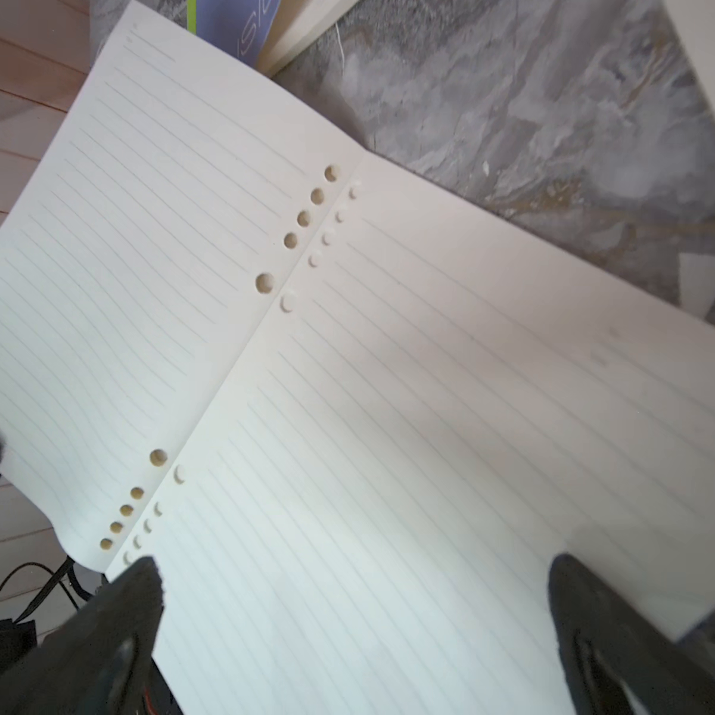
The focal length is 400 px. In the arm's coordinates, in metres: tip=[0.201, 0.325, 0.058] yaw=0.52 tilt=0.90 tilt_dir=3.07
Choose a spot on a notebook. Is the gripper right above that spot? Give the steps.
Notebook: pixel (303, 385)
Going straight down, the gripper lands at: (443, 535)
Gap right in the image ≈ -0.053 m
Gap up in the image ≈ 0.038 m
Image right, in the arm's axes = (cos(yaw), sin(yaw)) = (cos(0.52), sin(0.52)) = (0.868, 0.497)
Image up, in the arm's axes = (-sin(yaw), cos(yaw)) = (-0.497, 0.868)
Move = gap right * image right + gap up * image up = -0.053 * (0.868, 0.497) + 0.038 * (-0.497, 0.868) = (-0.065, 0.007) m
Target = tip + move = (0.201, 0.325) + (-0.065, 0.007) = (0.136, 0.332) m
Length of the move = sqrt((-0.065)^2 + 0.007^2) = 0.065 m
Lined up (within 0.02 m)? 0.065 >= 0.02, so no
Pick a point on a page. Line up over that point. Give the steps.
Page: pixel (80, 344)
Going straight down, the gripper lands at: (443, 535)
Gap right in the image ≈ -0.148 m
Gap up in the image ≈ 0.053 m
Image right, in the arm's axes = (cos(yaw), sin(yaw)) = (cos(0.52), sin(0.52)) = (0.868, 0.497)
Image up, in the arm's axes = (-sin(yaw), cos(yaw)) = (-0.497, 0.868)
Move = gap right * image right + gap up * image up = -0.148 * (0.868, 0.497) + 0.053 * (-0.497, 0.868) = (-0.155, -0.028) m
Target = tip + move = (0.201, 0.325) + (-0.155, -0.028) = (0.046, 0.297) m
Length of the move = sqrt((-0.155)^2 + (-0.028)^2) = 0.158 m
Lined up to begin with (within 0.02 m)? 0.158 >= 0.02, so no
